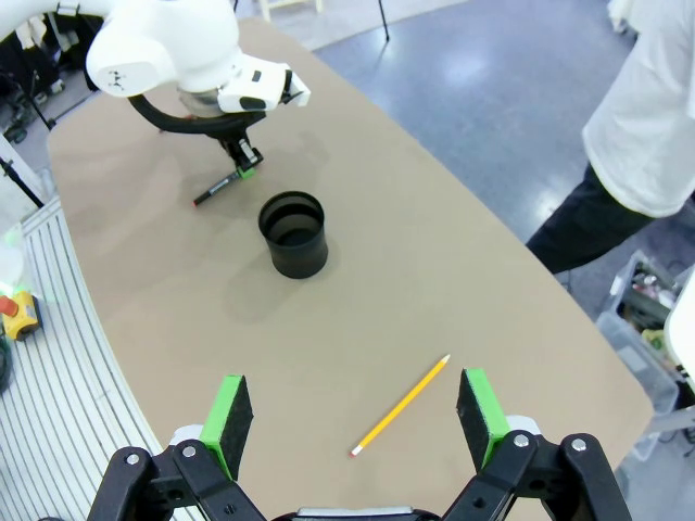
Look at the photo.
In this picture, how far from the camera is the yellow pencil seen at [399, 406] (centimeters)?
about 47.5 cm
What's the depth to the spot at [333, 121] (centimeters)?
about 67.6 cm
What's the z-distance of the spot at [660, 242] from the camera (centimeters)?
about 166.3 cm
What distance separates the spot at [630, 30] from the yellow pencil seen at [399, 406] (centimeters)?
about 415.5 cm
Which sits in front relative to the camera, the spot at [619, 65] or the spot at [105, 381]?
the spot at [105, 381]
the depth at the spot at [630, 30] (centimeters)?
about 253.1 cm
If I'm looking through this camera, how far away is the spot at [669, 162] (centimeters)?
about 58.5 cm
